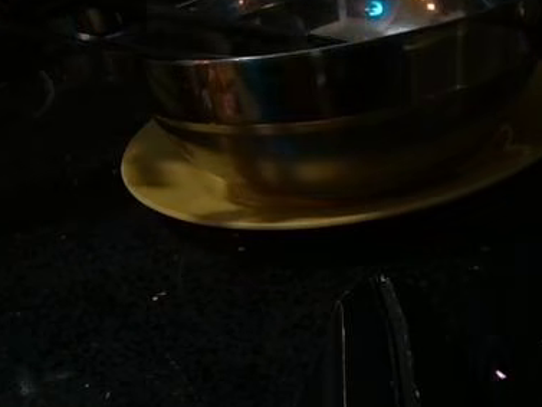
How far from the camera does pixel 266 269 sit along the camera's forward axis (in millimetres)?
197

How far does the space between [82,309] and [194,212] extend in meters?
0.054

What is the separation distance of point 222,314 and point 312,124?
0.068 metres

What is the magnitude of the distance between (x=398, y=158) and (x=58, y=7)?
0.137 meters

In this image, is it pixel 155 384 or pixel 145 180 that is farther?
pixel 145 180

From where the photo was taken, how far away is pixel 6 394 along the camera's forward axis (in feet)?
0.576

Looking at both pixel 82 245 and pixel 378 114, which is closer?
pixel 378 114

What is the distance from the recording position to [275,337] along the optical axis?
17.0 centimetres

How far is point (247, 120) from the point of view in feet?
0.626

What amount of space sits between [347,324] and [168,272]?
0.445 feet

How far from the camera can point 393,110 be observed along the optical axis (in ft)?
0.591

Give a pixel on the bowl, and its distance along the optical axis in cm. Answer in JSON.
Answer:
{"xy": [345, 63], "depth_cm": 17.0}

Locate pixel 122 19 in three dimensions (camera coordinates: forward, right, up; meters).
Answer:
(0.228, -0.057, 0.072)

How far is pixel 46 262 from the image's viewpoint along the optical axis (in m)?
0.236

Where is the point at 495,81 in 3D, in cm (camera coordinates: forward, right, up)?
(18.5, 7.6, 4.2)

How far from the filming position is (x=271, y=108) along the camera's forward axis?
0.185 m

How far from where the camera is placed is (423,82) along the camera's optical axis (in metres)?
0.176
